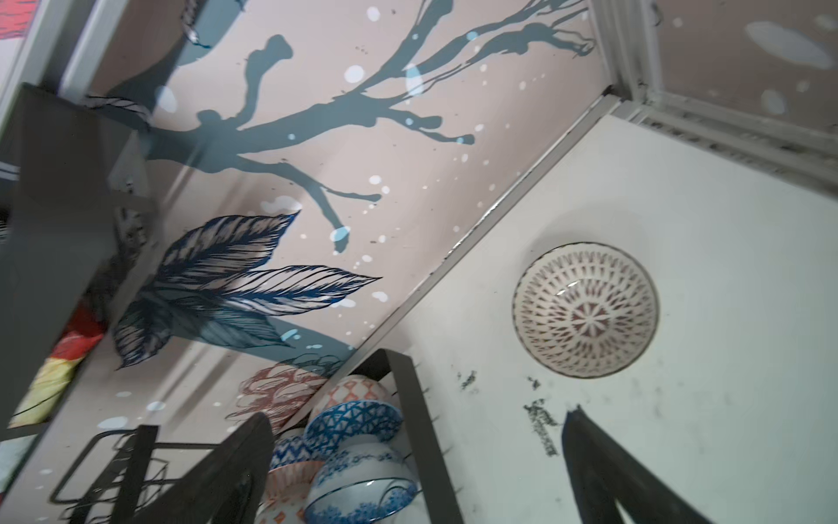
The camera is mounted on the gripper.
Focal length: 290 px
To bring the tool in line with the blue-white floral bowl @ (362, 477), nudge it left.
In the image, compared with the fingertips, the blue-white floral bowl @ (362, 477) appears lower.
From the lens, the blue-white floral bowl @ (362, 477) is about 27.8 centimeters away.
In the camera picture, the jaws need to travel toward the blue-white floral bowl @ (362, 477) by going down.
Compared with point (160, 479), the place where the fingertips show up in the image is higher.
